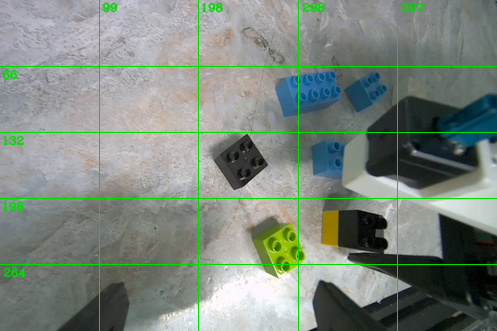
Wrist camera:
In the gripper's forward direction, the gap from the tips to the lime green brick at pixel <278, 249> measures 6 centimeters.
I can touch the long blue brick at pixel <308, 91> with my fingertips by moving 9 centimeters to the right, 7 centimeters up and 15 centimeters forward.
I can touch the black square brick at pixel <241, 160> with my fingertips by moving 2 centimeters to the right, 3 centimeters up and 9 centimeters forward.
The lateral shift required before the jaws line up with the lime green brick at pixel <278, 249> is 5 centimeters to the right.
